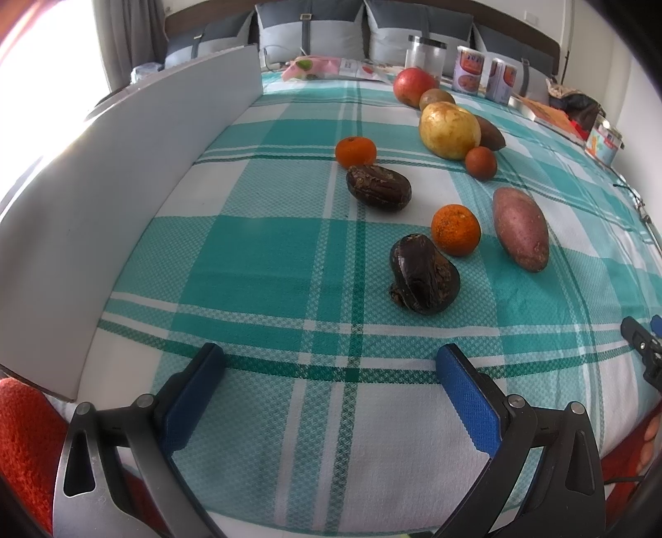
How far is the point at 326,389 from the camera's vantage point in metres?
0.103

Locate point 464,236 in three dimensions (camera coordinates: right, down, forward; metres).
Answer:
(0.077, -0.021, 0.129)

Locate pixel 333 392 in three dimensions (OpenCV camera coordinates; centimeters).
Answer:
(0.2, 5.2, 10.2)

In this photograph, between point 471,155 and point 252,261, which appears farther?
point 471,155

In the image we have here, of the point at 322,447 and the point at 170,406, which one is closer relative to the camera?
the point at 170,406

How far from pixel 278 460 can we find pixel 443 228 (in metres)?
0.145

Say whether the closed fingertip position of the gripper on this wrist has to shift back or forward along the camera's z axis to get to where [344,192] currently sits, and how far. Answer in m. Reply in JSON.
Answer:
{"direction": "forward", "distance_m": 0.050}

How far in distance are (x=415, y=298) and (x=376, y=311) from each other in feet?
0.076

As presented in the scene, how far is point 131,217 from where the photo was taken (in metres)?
0.147

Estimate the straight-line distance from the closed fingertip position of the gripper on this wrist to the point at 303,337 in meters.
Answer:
0.018

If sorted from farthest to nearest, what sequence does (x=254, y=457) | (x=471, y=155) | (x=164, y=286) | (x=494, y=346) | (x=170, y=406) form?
1. (x=471, y=155)
2. (x=164, y=286)
3. (x=494, y=346)
4. (x=254, y=457)
5. (x=170, y=406)

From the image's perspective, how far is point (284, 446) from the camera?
0.089 m

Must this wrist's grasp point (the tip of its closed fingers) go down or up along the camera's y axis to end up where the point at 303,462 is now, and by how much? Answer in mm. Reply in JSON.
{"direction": "down", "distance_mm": 44}

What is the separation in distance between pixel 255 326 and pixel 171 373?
5.3cm

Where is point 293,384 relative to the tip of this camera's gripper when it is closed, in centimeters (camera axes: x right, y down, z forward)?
(-1.5, 1.4, -2.6)

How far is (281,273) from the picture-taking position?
0.139m

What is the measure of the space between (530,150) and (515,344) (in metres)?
0.335

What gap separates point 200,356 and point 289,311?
0.162 ft

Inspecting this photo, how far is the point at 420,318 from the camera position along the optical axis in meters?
0.121

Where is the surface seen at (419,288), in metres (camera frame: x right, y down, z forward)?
(0.040, 0.007, 0.106)

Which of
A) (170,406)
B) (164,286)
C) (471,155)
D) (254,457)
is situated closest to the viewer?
(170,406)

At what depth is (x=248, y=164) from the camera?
0.679 feet

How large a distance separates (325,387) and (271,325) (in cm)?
4.0

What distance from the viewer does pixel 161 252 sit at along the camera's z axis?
0.494 ft

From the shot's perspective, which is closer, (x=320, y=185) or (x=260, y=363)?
(x=260, y=363)

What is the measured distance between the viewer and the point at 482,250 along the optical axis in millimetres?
145

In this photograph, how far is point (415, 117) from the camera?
27.7cm
